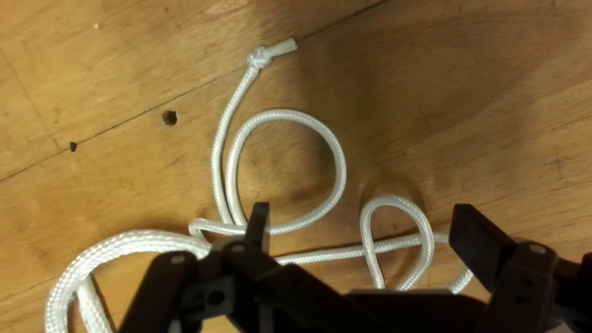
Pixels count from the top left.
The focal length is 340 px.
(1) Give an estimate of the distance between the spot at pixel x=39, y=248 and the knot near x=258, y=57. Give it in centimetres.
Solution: 21.3 centimetres
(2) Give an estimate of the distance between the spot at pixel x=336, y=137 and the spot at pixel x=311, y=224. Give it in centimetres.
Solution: 5.8 centimetres
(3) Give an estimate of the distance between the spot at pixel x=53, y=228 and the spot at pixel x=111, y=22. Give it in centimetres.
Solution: 15.0 centimetres
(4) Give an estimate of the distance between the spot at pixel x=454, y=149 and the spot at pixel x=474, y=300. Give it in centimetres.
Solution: 11.4 centimetres
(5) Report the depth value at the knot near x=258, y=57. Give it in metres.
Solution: 0.184 metres
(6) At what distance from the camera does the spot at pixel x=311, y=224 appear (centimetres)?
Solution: 21.3 centimetres
